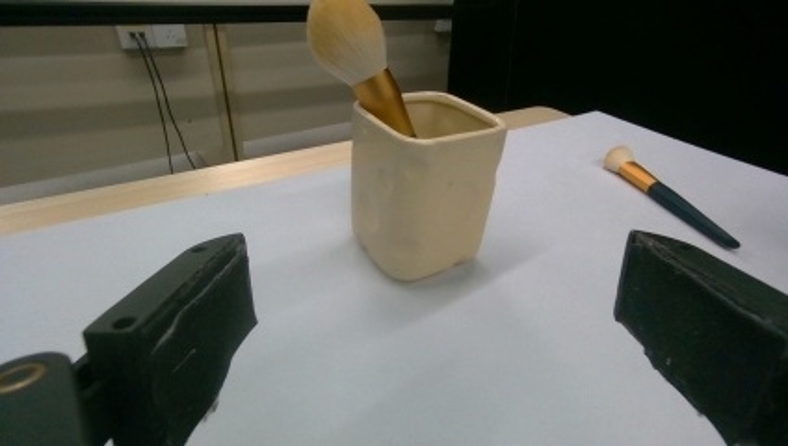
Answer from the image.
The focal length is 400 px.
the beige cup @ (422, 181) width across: 4 in.
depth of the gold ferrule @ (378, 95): 10 in.
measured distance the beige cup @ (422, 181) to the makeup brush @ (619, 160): 13 in.
